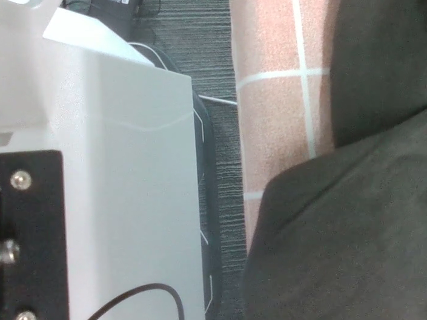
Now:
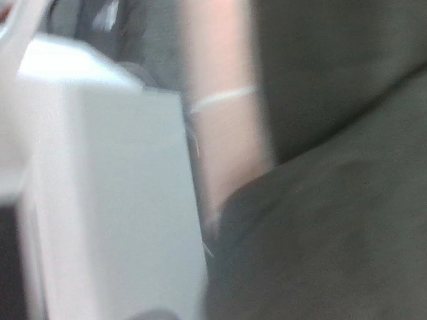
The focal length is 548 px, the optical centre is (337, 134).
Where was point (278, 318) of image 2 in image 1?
[322, 303]
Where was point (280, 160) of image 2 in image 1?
[336, 144]
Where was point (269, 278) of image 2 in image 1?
[316, 262]
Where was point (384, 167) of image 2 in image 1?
out of view
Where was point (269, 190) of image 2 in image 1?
[323, 174]
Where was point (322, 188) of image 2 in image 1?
[374, 177]
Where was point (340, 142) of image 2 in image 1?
[395, 133]
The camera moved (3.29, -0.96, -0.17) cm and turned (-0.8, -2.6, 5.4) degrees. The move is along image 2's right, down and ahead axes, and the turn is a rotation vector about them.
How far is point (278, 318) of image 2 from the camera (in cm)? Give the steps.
Same point in image 1: (322, 303)
Lens distortion: small
With the camera's turn undone = (322, 303) rotated by (0.8, 2.6, -5.4) degrees = (362, 294)
Shift in x = 362 - 278 = 84 px
Pixels from centre = 362 - 337 = 25 px
Depth = (focal length * move right - pixels from centre * move ahead) / shift = (548 * 3.29 - 25 * (-0.17)) / 84 = (1802.92 - (-4.25)) / 84 = 1807.17 / 84 = 21.5 cm
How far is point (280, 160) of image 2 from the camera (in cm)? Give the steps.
Same point in image 1: (336, 144)
Lens distortion: small
With the camera's turn undone = (336, 144) rotated by (0.8, 2.6, -5.4) degrees = (361, 135)
Shift in x = 361 - 280 = 81 px
Pixels from centre = 361 - 337 = 24 px
Depth = (focal length * move right - pixels from centre * move ahead) / shift = (548 * 3.29 - 24 * (-0.17)) / 81 = (1802.92 - (-4.08)) / 81 = 1807 / 81 = 22.3 cm
